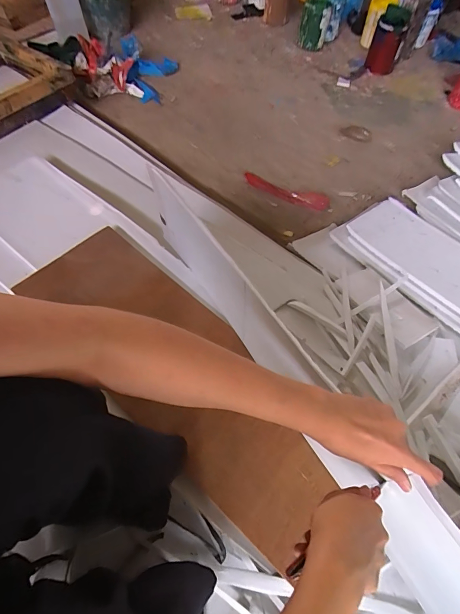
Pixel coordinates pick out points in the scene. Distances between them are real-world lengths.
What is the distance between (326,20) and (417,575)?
171.8cm

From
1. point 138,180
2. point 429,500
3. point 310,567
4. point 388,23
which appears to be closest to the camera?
point 310,567

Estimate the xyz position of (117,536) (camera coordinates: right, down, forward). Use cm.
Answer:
(-16.0, 32.6, 47.4)

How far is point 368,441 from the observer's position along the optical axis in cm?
31.2

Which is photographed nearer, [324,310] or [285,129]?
[324,310]

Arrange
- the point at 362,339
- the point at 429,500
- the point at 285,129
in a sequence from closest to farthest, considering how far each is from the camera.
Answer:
the point at 429,500
the point at 362,339
the point at 285,129

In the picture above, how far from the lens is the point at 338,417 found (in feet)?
1.02

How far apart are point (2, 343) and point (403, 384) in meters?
0.61

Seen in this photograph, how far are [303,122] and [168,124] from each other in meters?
0.45

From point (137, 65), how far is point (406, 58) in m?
1.05

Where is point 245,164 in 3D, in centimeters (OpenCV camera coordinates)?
(4.3, -41.5, 101.7)

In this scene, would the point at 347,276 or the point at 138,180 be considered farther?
the point at 138,180

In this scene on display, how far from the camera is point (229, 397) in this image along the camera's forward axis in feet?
0.90

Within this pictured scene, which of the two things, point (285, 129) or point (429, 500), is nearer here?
point (429, 500)

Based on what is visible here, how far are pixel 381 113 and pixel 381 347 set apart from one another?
924mm

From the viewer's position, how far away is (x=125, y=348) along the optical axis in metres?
0.24

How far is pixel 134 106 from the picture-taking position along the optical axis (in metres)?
1.16

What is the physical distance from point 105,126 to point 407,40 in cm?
114.4

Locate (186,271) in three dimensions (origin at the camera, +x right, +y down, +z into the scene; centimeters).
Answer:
(-9.0, -7.0, 69.5)

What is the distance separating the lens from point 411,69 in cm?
134.6

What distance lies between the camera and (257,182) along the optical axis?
998mm

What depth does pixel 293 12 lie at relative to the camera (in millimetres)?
1693

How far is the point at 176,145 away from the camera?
3.535ft
